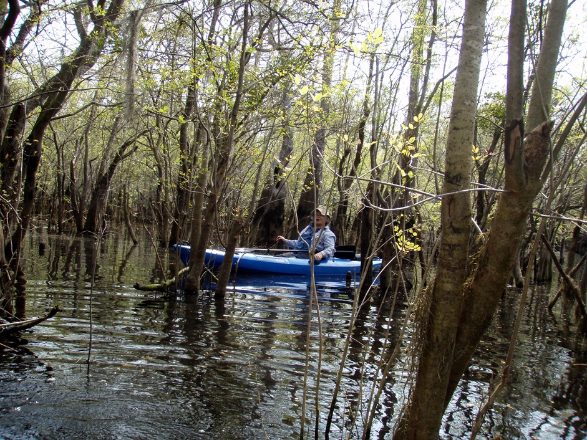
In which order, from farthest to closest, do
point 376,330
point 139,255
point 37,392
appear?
point 139,255 → point 376,330 → point 37,392

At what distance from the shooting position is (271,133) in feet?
21.5

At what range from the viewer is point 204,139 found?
8165mm

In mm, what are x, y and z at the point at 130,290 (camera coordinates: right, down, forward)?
(-2639, 1148, 7795)

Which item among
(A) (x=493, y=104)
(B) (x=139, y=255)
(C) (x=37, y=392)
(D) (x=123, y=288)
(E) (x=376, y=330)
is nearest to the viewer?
(C) (x=37, y=392)

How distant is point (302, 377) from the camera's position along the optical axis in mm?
4402

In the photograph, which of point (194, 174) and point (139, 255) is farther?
point (139, 255)

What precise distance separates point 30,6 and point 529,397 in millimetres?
7556

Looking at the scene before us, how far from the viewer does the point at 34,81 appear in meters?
4.90

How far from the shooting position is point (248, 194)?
18.9 metres

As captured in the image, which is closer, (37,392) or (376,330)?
(37,392)

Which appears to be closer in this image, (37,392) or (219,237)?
(37,392)

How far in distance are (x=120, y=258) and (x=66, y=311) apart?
20.6ft

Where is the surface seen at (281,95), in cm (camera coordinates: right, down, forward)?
(-18, -194, 745)

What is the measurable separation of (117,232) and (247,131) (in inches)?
665

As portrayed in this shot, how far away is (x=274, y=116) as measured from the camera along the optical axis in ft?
22.3

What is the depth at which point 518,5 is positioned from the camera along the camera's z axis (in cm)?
216

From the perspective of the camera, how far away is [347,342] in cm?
305

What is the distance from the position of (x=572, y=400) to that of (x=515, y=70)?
3625 millimetres

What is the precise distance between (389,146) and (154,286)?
192 inches

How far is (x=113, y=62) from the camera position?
7490 millimetres

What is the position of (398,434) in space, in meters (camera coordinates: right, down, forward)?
(0.59, 1.19, 2.67)

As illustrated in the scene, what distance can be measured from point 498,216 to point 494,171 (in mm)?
5066
